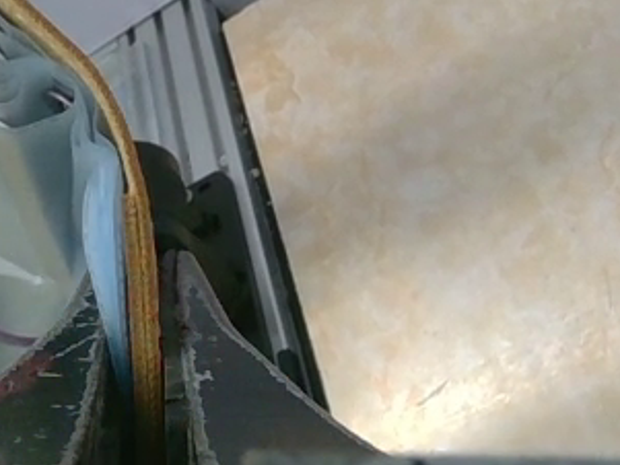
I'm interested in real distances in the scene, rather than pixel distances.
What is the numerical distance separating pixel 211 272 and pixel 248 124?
4.87 inches

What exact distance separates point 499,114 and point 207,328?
47.2 cm

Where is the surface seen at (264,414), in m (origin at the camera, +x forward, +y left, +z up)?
(0.083, 0.005, -0.016)

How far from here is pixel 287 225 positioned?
596 mm

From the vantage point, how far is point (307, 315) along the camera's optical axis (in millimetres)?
559

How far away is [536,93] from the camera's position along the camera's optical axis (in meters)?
0.548

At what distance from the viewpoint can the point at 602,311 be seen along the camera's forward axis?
0.475 metres

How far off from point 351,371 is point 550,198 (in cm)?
14.7

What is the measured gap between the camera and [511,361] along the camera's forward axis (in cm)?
48.6

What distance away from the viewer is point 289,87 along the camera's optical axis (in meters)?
0.653

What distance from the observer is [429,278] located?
52.9cm

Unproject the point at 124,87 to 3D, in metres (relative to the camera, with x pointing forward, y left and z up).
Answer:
(0.750, 0.161, 0.125)

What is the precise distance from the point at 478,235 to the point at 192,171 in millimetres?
231

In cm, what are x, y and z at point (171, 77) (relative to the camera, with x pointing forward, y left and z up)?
(72.3, 11.5, 12.9)

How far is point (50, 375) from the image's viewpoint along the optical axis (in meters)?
0.090

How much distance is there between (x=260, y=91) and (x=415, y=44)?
12.3 cm

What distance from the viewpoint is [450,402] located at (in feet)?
1.611

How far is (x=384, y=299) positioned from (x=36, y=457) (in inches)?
18.63
